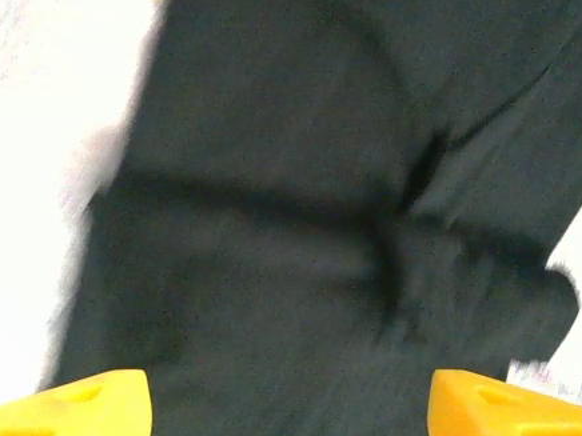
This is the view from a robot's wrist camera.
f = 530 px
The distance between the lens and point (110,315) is 0.17 meters.
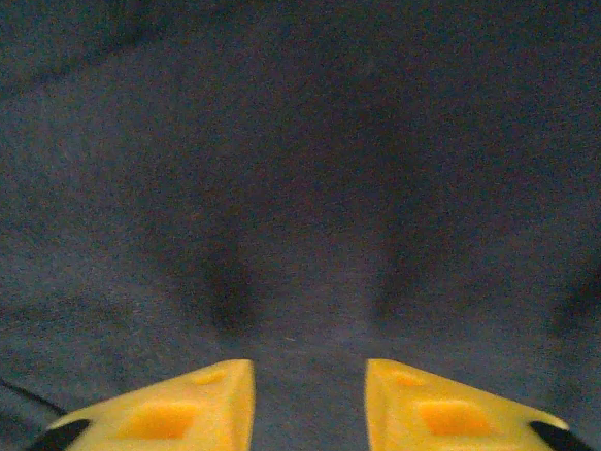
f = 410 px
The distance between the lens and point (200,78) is 0.08 meters.
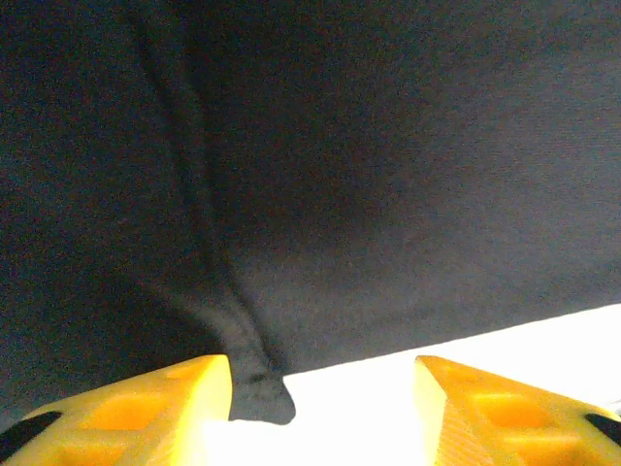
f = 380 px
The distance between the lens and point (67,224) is 0.07 meters.
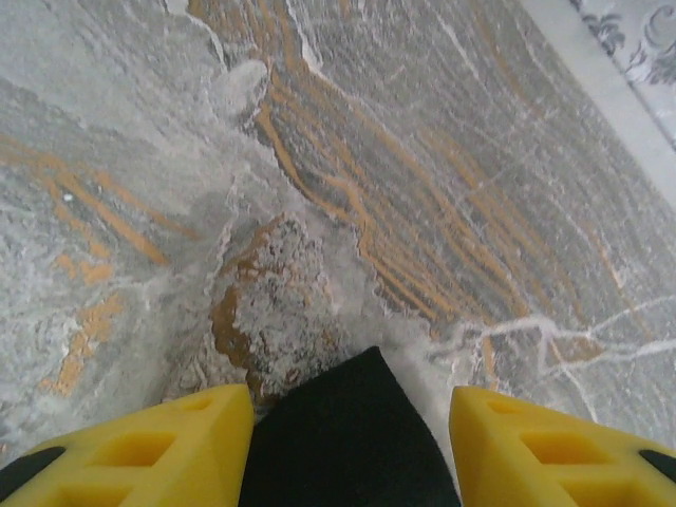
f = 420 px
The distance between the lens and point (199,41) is 0.09 meters.
